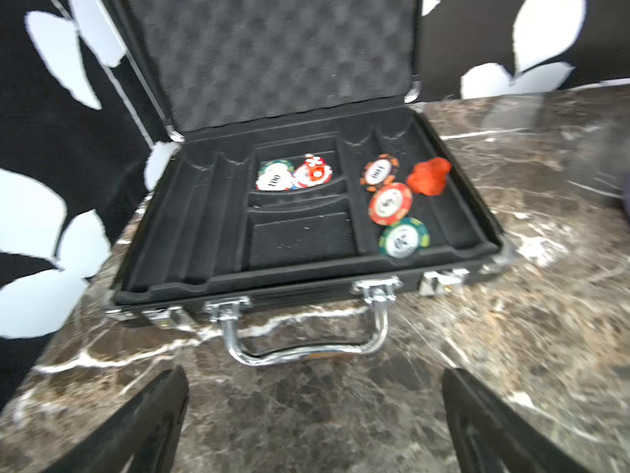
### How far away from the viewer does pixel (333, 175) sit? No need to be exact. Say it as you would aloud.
twenty-eight centimetres

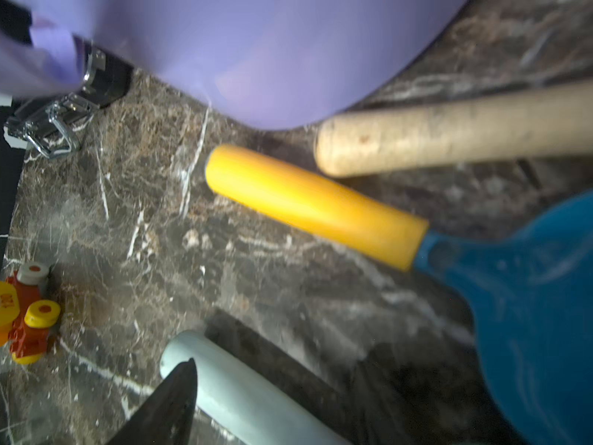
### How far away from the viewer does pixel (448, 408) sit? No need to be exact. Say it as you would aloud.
nine centimetres

